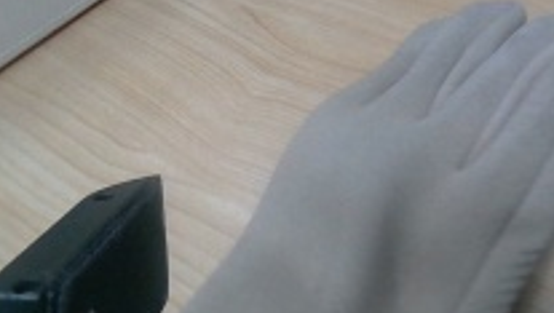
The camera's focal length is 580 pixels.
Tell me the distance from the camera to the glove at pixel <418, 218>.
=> about 162 mm
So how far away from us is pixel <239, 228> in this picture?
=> about 211 mm
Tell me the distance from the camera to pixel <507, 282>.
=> about 154 mm
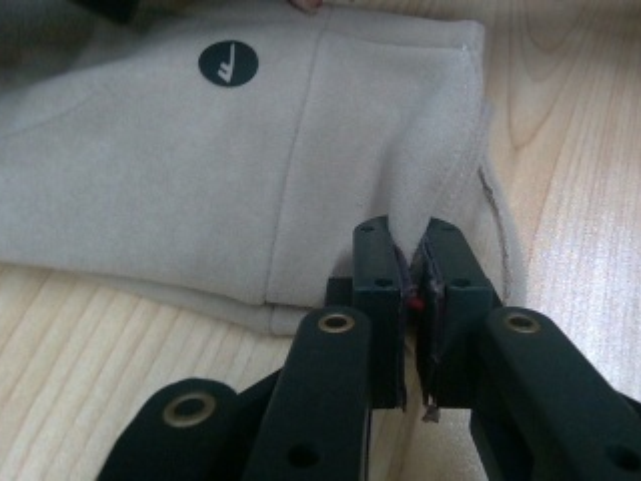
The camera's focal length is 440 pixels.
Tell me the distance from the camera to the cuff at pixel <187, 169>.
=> about 126 mm
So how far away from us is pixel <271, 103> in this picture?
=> about 134 mm
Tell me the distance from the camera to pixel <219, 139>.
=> about 130 mm
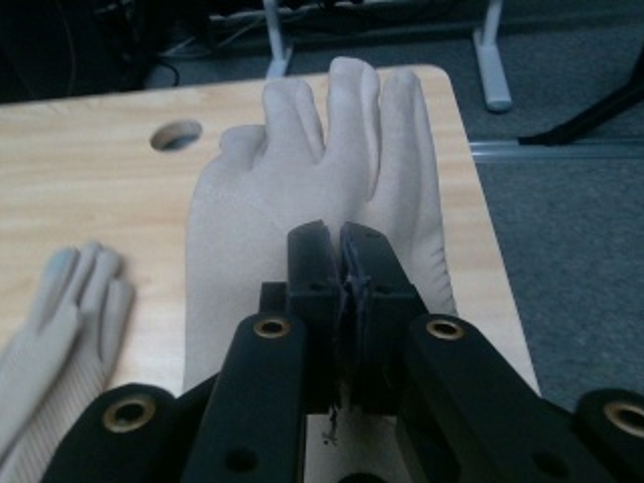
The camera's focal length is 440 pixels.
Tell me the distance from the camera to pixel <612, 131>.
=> about 1262 mm
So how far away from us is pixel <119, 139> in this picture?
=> about 403 mm
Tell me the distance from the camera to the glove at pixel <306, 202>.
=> about 128 mm
